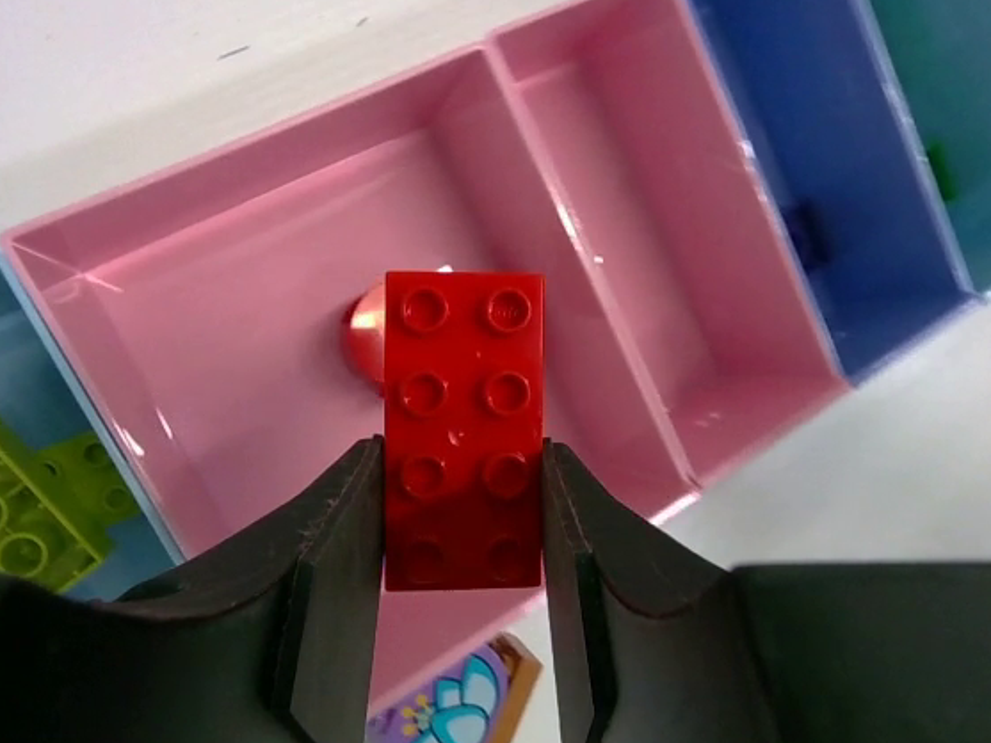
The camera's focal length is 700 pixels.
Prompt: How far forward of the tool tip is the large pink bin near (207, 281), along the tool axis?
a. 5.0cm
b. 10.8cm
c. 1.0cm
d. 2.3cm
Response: b.

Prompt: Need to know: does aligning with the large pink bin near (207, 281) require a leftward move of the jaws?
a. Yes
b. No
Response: a.

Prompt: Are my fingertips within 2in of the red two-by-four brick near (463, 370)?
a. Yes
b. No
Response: a.

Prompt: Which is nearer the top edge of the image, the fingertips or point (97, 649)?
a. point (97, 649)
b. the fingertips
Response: b.

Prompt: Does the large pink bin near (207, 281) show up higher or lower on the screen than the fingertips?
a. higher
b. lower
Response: a.

